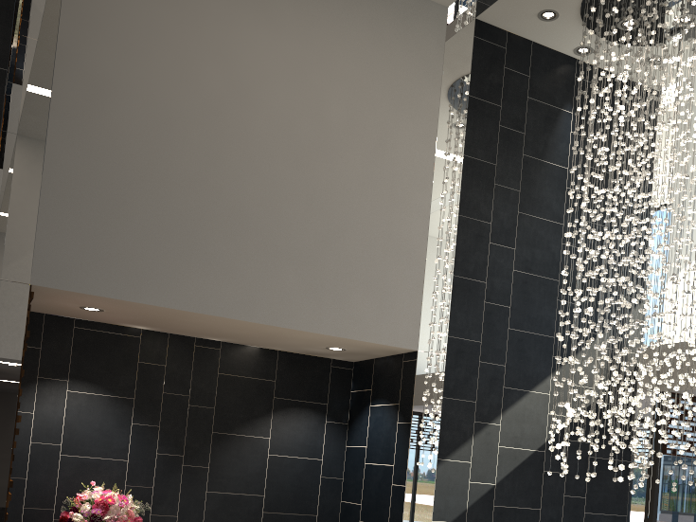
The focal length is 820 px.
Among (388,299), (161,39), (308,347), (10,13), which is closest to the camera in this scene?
(10,13)

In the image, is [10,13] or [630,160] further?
[630,160]

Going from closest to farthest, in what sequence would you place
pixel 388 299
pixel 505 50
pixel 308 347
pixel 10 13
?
1. pixel 10 13
2. pixel 388 299
3. pixel 308 347
4. pixel 505 50

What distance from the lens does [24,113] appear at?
6.18 meters

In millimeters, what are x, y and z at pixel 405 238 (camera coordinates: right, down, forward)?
(510, -186, 7382)

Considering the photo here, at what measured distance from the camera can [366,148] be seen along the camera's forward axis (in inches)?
290

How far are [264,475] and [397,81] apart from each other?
3.79 m

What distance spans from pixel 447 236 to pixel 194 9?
2.76 meters

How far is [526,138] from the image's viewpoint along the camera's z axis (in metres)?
8.17

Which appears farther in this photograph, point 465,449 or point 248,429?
point 248,429

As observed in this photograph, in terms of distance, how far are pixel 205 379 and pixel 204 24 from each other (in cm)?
300

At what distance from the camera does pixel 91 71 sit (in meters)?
6.45

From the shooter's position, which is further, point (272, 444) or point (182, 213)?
point (272, 444)

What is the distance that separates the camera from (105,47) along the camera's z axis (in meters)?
6.54

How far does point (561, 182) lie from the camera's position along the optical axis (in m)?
8.27

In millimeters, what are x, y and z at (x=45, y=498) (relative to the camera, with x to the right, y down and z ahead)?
(-2614, 2027, 6844)

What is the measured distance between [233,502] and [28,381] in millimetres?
2128

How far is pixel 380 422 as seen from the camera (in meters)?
7.59

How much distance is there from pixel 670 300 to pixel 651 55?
6.43 ft

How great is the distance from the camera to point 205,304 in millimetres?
6469

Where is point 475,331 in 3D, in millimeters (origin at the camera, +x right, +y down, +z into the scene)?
(1178, 641, 7534)

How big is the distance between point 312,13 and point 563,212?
298 centimetres

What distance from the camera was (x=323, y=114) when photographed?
7244 mm
